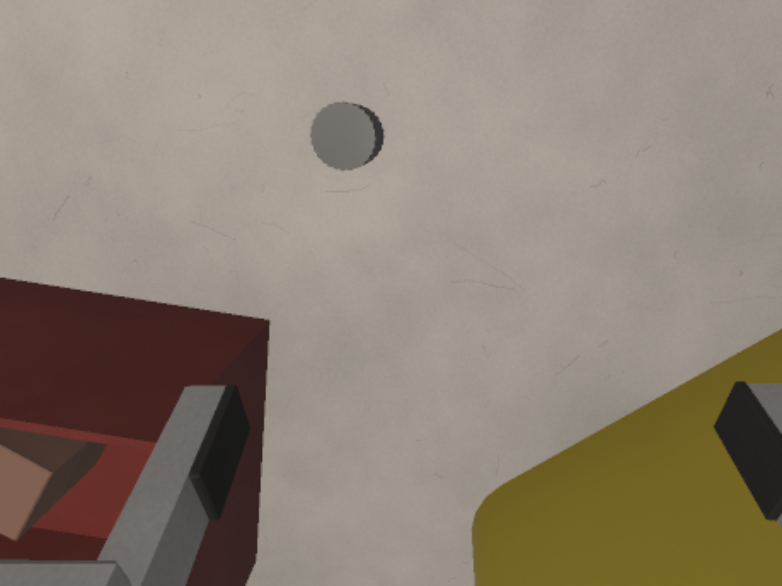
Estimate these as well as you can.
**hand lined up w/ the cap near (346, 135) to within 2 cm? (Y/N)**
N

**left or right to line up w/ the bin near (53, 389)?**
left

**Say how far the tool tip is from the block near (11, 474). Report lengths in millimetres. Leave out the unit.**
145

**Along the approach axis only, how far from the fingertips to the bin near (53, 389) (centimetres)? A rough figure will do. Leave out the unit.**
2

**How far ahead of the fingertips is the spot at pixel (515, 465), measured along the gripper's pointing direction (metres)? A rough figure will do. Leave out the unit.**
0.05

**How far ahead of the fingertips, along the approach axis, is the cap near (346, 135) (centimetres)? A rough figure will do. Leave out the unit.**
7

